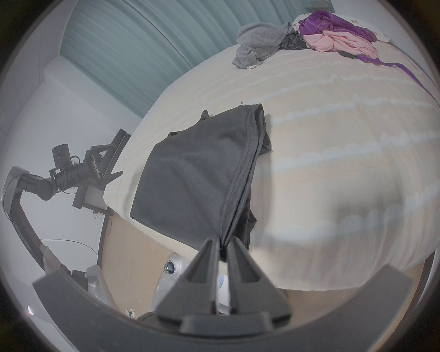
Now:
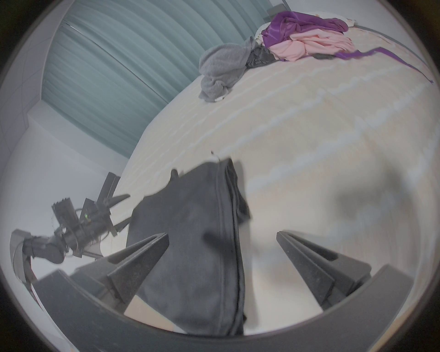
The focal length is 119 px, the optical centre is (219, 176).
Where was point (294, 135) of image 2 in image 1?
[307, 97]
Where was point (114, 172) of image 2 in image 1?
[125, 129]
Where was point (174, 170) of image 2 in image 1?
[205, 111]
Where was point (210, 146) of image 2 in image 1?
[239, 98]
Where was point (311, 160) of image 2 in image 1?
[316, 112]
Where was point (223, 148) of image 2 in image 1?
[251, 100]
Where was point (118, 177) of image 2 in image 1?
[129, 133]
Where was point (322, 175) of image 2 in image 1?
[322, 120]
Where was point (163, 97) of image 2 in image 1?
[188, 61]
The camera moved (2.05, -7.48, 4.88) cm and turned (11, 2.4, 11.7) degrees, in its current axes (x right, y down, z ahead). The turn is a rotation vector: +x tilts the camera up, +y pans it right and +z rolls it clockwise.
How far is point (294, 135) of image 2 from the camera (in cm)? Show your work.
Match in image 1: (307, 97)
Lens distortion: too large to triangulate
Depth ≈ 12.3 cm
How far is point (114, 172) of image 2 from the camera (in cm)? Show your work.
Match in image 1: (125, 129)
Lens distortion: too large to triangulate
Depth ≈ 185.6 cm
